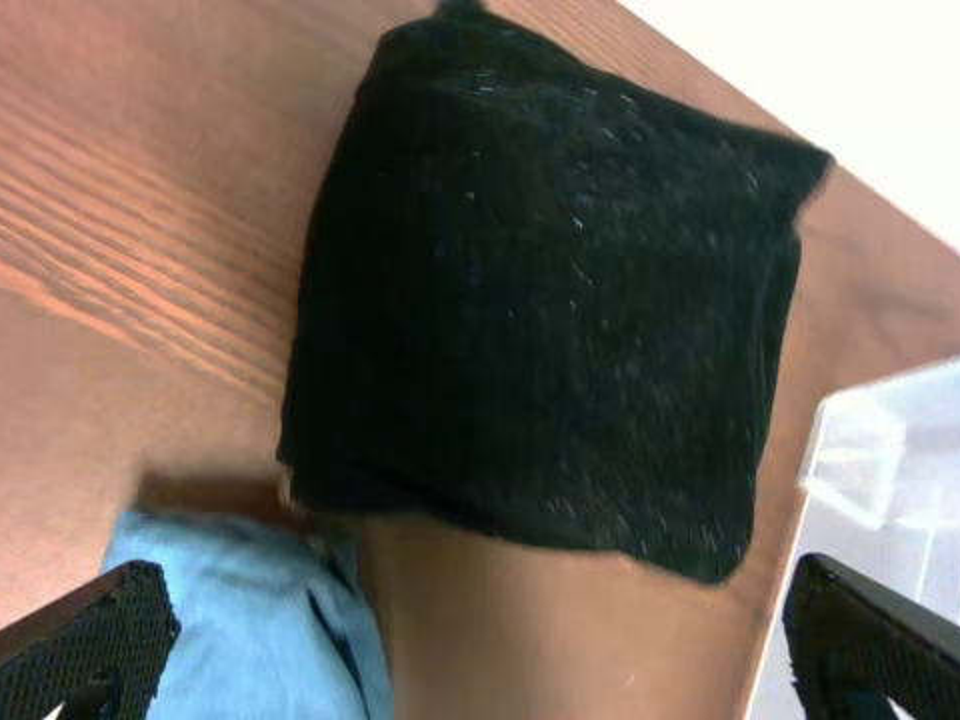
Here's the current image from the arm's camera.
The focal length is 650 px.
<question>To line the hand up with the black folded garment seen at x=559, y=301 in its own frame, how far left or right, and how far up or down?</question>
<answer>1.9 inches right, 1.7 inches down</answer>
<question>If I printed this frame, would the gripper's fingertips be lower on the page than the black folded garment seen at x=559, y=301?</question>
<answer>yes</answer>
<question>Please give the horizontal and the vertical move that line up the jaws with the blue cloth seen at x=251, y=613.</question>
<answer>3.0 inches left, 4.6 inches down</answer>
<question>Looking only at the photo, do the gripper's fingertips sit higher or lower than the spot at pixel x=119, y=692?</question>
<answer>higher</answer>
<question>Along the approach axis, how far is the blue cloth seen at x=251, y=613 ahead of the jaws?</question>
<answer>4.0 inches</answer>
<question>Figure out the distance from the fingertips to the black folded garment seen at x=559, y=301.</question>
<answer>9.6 inches</answer>
